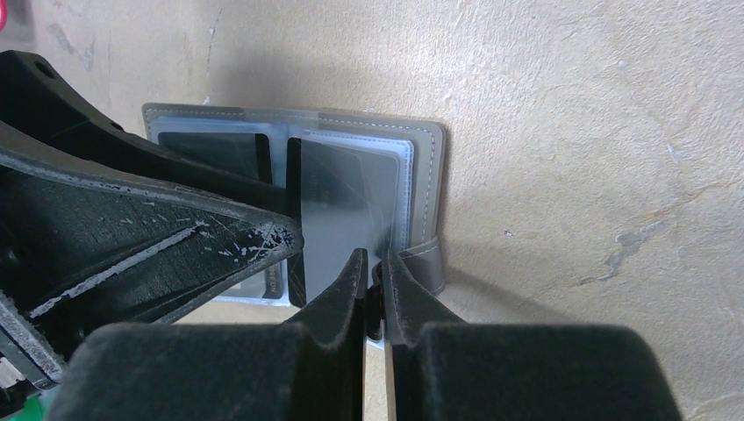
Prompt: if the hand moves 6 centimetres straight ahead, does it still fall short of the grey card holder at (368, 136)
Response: no

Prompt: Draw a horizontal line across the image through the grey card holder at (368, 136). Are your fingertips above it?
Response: no

